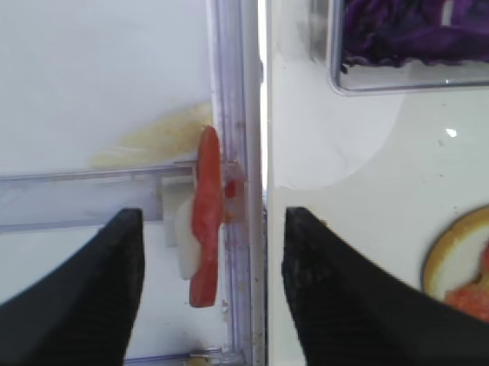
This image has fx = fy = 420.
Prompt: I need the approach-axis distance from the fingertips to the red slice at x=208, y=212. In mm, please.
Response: 68 millimeters

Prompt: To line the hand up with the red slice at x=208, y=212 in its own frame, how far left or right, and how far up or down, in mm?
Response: left 2 millimeters / down 32 millimeters

